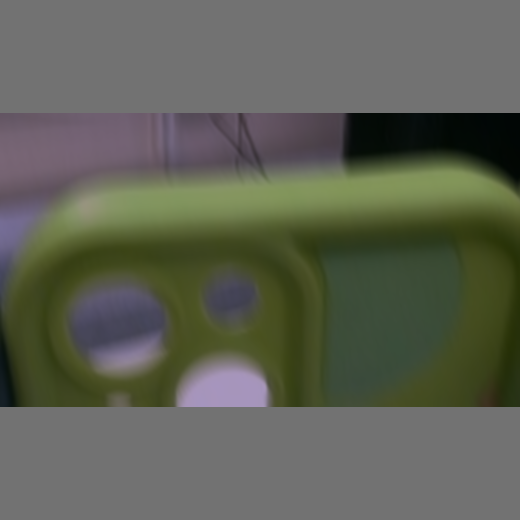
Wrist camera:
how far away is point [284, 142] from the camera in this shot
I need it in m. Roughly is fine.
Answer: 1.9 metres.
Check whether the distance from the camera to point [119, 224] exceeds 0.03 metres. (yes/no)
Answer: Yes.
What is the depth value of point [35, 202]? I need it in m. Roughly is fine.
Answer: 1.6 metres.
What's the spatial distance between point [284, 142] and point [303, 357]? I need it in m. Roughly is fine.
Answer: 1.9 metres.
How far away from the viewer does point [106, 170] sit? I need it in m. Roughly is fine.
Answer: 1.7 metres.
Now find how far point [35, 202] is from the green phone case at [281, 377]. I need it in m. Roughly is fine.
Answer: 1.7 metres.
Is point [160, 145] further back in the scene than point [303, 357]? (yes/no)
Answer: Yes.
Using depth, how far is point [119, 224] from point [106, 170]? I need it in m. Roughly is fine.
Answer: 1.7 metres.
